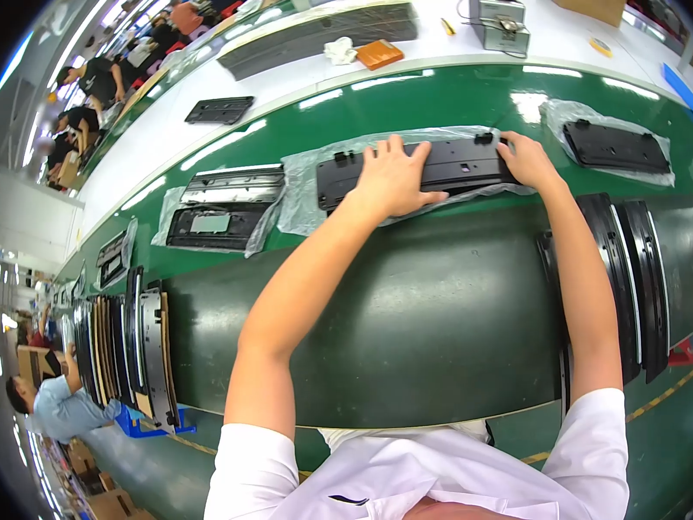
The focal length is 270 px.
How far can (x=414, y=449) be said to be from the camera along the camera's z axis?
0.981ft

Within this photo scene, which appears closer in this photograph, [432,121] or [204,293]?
[204,293]

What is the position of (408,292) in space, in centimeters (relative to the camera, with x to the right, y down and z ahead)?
(9.6, 4.9, 40.3)

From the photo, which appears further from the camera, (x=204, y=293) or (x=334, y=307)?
(x=204, y=293)

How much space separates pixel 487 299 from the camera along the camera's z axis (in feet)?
1.179

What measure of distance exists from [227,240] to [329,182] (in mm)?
279

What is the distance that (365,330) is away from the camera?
1.348 feet

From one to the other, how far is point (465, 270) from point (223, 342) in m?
0.487

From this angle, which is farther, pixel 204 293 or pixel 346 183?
pixel 204 293

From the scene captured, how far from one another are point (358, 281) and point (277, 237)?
209 millimetres

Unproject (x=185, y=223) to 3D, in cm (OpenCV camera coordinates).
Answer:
(-43.0, -10.1, 61.0)

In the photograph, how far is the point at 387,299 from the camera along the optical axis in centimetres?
40.9

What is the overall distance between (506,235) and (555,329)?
0.577ft

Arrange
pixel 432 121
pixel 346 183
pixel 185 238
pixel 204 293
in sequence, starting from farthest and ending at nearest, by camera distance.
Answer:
pixel 432 121 → pixel 185 238 → pixel 204 293 → pixel 346 183

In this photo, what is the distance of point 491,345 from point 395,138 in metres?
0.352

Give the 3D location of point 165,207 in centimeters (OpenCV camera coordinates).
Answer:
(-52.6, -15.9, 63.3)

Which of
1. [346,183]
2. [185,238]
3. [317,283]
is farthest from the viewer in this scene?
[185,238]

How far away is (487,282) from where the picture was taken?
0.366m

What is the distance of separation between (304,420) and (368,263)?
0.308 m

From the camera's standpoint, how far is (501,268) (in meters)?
0.364

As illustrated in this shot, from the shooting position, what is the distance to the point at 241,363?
27.9 centimetres

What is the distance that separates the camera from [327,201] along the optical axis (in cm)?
41.8

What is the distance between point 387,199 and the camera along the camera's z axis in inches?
12.99
